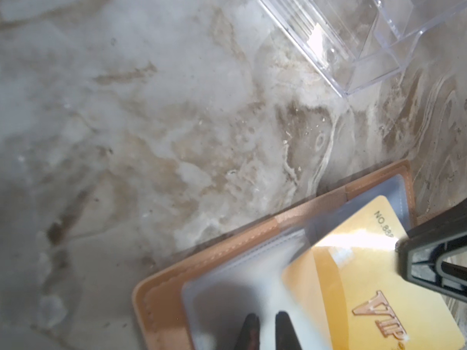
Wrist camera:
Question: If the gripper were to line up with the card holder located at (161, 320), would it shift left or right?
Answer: left

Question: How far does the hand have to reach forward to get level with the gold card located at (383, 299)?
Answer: 2.1 centimetres

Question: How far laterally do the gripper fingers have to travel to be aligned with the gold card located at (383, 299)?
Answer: right: 5.3 centimetres

